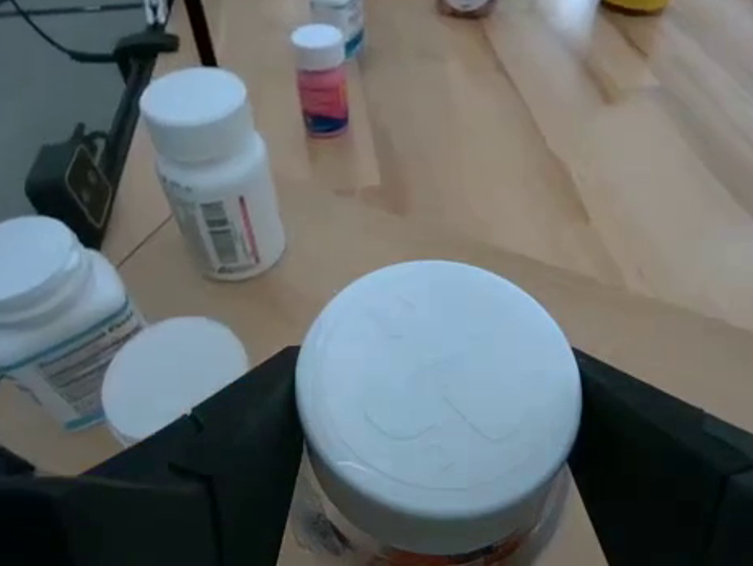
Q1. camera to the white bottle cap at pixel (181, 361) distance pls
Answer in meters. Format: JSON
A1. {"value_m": 0.162}

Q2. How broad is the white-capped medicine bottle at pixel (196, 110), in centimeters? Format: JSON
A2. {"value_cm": 4.7}

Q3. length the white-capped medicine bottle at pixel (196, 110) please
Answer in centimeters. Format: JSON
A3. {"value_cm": 10.1}

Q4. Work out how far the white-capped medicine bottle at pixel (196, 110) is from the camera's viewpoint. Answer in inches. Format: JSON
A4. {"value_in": 8.3}

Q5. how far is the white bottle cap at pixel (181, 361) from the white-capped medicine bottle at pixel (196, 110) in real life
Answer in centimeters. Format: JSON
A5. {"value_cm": 10.5}

